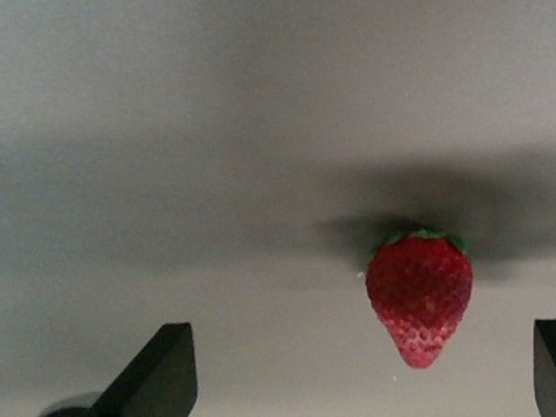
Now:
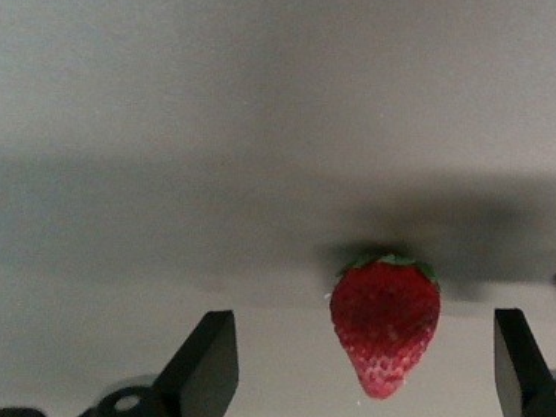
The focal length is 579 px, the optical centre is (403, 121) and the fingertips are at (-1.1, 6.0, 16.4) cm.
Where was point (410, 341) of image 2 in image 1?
[447, 311]
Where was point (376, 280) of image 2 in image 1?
[410, 255]
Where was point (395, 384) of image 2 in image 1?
[435, 353]
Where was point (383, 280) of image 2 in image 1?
[417, 254]
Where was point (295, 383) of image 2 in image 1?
[333, 358]
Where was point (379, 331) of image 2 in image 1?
[416, 303]
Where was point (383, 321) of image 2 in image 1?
[420, 294]
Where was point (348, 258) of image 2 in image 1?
[380, 235]
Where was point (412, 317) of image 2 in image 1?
[447, 288]
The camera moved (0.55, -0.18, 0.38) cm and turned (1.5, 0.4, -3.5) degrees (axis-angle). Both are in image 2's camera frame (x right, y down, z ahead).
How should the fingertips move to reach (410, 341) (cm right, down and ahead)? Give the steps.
In image 1: (447, 311)
Lens distortion: small
Corrected for the turn = (447, 311) rotated by (-1.5, -0.4, 3.5) degrees = (431, 330)
Disparity in x = 431 - 410 = 21 px
Pixels from centre = 431 - 403 = 28 px
Depth = (focal length * move right - pixels from centre * move ahead) / disparity = (579 * 0.55 - 28 * 0.38) / 21 = (318.45 - 10.64) / 21 = 307.81 / 21 = 14.7 cm
Right of the camera = (x - centre x) * depth / focal length = (410 - 403) * 14.7 / 579 = 0.2 cm
Down from the camera = (y - centre y) * depth / focal length = (341 - 121) * 14.7 / 579 = 5.6 cm
From the fingertips = (right, down, depth) - fingertips = (0.2, 5.6, 14.7) - (-1.1, 6.0, 16.4) = (1.3, -0.4, -1.7) cm
Is that point where the fingertips would close? yes
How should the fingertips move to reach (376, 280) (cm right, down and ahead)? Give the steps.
In image 1: (410, 255)
Lens distortion: small
Corrected for the turn = (410, 255) rotated by (-1.5, -0.4, 3.5) degrees = (397, 271)
Disparity in x = 397 - 376 = 21 px
Pixels from centre = 397 - 403 = -6 px
Depth = (focal length * move right - pixels from centre * move ahead) / disparity = (579 * 0.55 - (-6) * 0.38) / 21 = (318.45 - (-2.28)) / 21 = 320.73 / 21 = 15.3 cm
Right of the camera = (x - centre x) * depth / focal length = (376 - 403) * 15.3 / 579 = -0.7 cm
Down from the camera = (y - centre y) * depth / focal length = (280 - 121) * 15.3 / 579 = 4.2 cm
From the fingertips = (right, down, depth) - fingertips = (-0.7, 4.2, 15.3) - (-1.1, 6.0, 16.4) = (0.4, -1.8, -1.1) cm
Is that point where the fingertips would close? no
